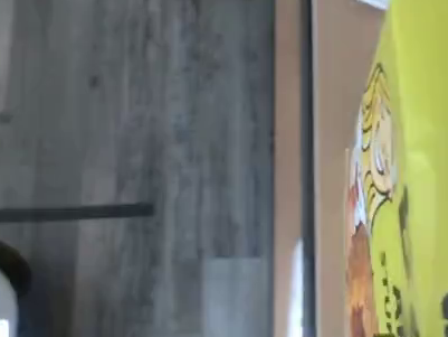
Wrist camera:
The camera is 274 mm above the table.
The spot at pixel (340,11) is 0 mm above the table.
